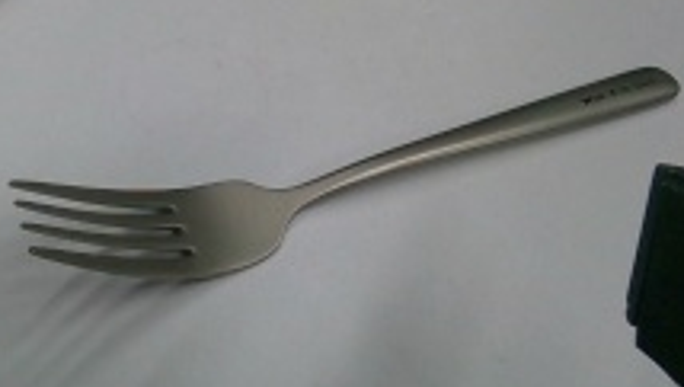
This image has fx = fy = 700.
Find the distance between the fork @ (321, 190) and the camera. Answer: 174 millimetres
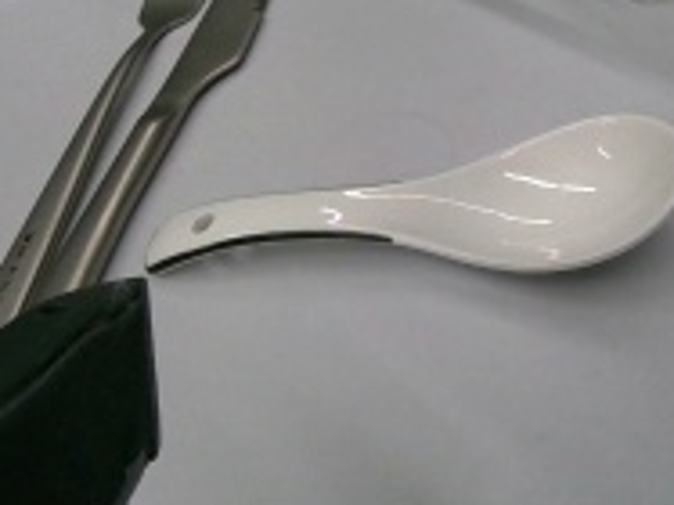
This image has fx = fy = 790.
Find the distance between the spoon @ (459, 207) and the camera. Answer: 191 millimetres
